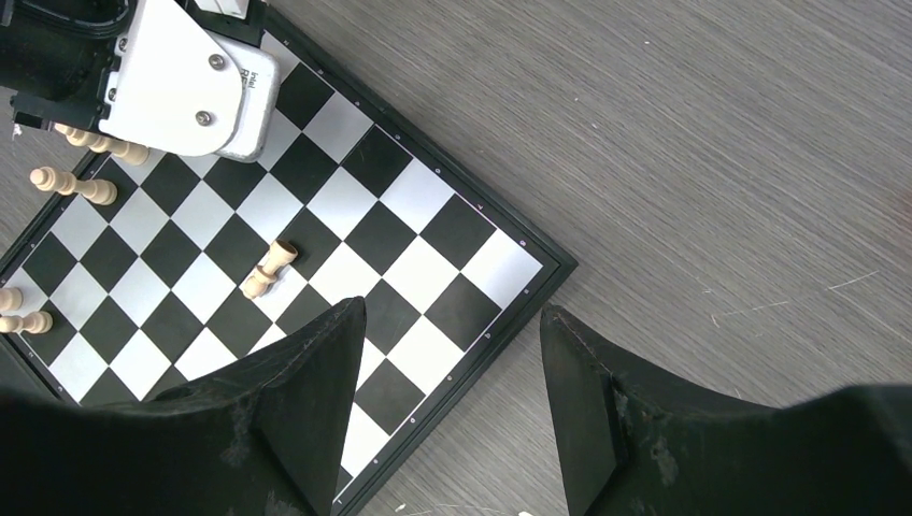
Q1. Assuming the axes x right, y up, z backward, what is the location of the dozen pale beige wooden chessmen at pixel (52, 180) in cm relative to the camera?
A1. (-25.5, 5.0, -28.8)

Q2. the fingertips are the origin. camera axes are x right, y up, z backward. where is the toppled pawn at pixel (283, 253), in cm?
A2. (-10.8, 2.1, -14.4)

